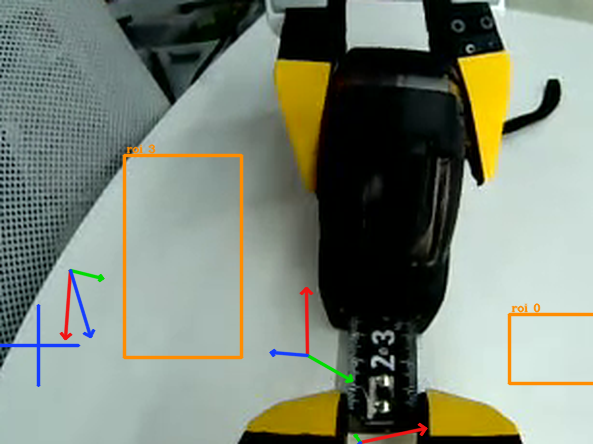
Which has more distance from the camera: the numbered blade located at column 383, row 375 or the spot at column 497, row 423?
numbered blade located at column 383, row 375
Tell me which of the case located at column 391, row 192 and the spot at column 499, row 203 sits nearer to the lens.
case located at column 391, row 192
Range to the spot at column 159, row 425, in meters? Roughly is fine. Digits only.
0.13
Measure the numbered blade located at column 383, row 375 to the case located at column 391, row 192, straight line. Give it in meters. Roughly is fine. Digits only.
0.06
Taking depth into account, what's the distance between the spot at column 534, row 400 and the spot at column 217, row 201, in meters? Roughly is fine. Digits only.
0.17
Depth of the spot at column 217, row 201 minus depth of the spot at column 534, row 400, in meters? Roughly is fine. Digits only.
0.09
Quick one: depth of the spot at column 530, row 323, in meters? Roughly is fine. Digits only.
0.14
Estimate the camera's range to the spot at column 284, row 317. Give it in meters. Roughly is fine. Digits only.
0.16
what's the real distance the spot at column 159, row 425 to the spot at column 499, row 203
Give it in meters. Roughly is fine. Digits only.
0.18
